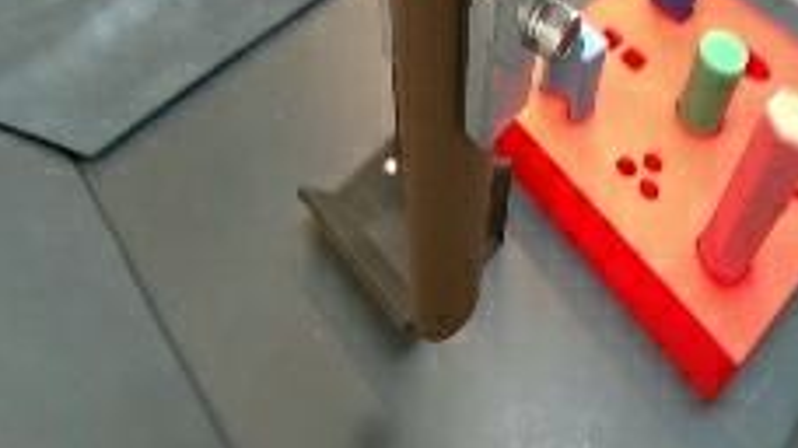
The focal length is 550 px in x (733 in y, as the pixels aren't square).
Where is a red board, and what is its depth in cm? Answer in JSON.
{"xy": [635, 190], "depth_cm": 38.8}
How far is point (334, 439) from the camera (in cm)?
36.2
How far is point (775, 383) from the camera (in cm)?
37.0
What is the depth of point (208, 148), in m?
0.483
